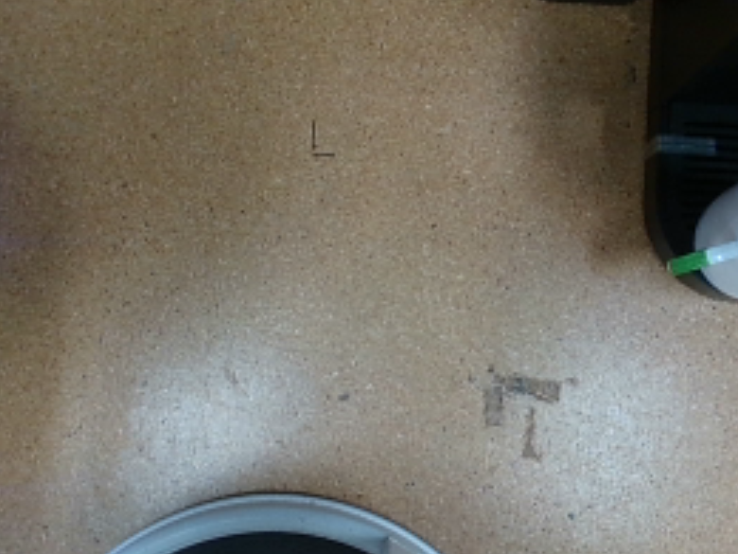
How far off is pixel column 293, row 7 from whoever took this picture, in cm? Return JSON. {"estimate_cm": 53.0}
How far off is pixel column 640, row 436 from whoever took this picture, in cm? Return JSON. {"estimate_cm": 50.5}
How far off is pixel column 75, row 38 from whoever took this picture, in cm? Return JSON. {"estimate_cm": 53.5}
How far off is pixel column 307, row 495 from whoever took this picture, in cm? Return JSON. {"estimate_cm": 50.8}
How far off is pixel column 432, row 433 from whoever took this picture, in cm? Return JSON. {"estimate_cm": 51.1}
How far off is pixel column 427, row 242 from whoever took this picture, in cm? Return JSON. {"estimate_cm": 51.8}
